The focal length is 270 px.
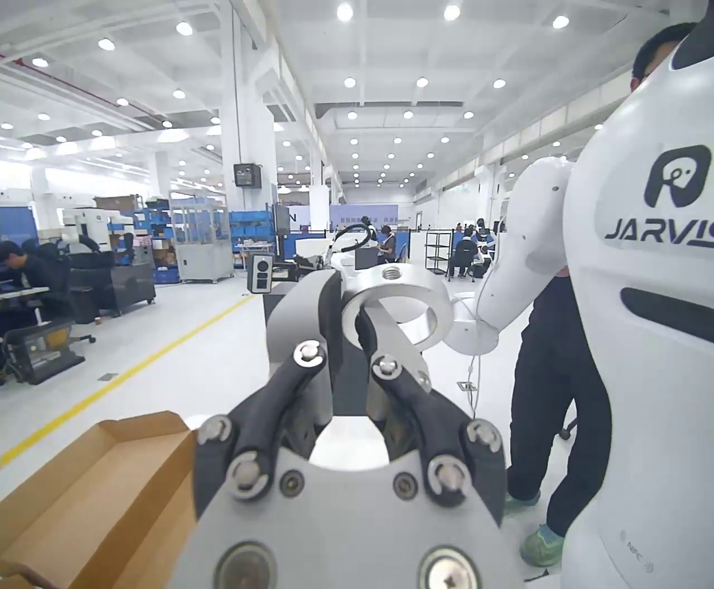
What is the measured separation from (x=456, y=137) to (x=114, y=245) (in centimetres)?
819.9

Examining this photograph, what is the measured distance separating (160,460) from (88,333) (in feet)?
12.535

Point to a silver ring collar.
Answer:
[402, 302]

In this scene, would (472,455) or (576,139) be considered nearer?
(472,455)

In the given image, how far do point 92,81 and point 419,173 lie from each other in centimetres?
775.8

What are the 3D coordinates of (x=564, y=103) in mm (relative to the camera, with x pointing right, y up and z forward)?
(4864, 4385, 5551)

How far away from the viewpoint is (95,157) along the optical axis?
597.0 cm

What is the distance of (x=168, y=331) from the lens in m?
3.193

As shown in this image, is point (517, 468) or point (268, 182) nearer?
point (517, 468)

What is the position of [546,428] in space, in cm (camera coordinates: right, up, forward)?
(71.5, -47.0, 92.3)

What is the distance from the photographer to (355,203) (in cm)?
737.6

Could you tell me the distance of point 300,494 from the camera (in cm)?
5.8

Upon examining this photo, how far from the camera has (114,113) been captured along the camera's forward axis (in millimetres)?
5555

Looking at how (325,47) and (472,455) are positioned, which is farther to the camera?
(325,47)

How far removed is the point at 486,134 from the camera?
22.674 ft

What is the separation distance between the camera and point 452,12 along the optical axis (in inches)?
151.87

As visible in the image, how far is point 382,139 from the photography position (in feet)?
23.748

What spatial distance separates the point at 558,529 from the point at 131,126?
918.6 cm
